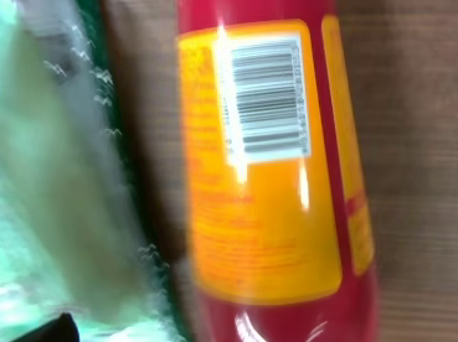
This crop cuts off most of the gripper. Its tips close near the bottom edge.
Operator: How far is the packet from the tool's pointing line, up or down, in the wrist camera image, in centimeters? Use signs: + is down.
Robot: -0.2
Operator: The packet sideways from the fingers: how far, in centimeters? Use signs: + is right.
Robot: -8.3
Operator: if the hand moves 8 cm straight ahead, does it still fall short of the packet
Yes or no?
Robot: no
